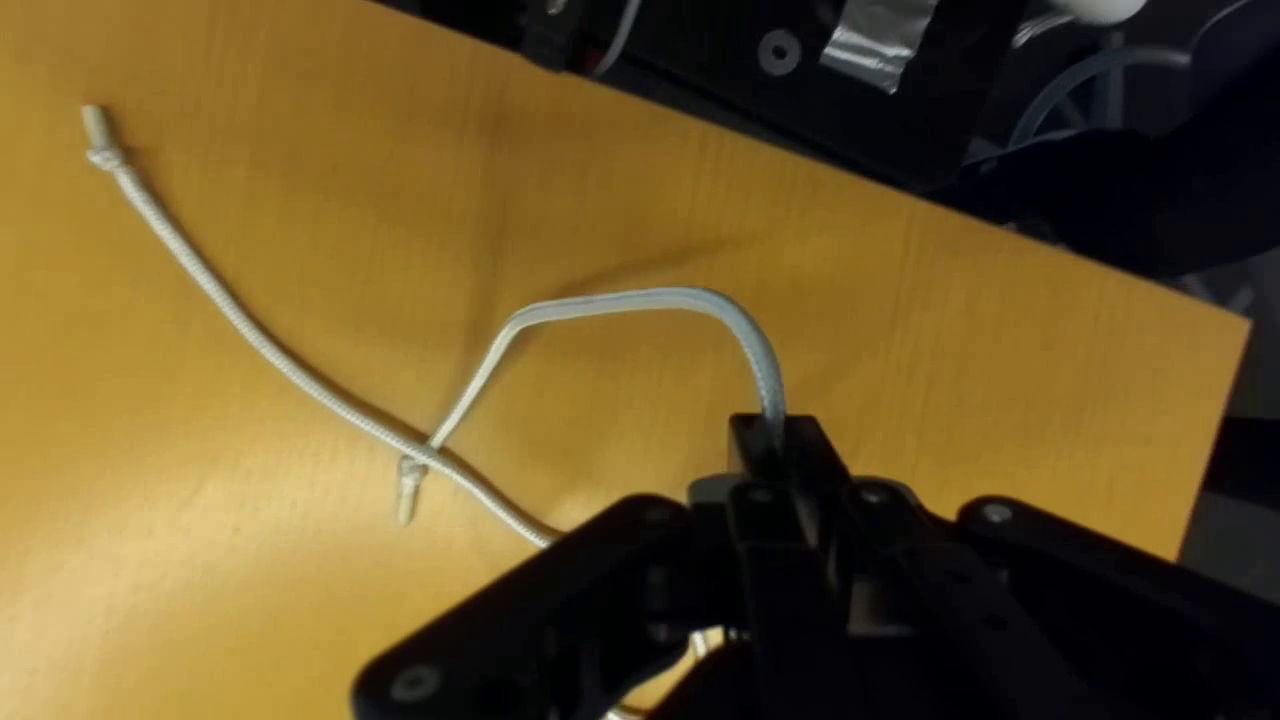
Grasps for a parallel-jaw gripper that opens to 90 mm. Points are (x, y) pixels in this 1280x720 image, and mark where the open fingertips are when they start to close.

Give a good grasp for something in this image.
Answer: [[656, 342], [677, 260]]

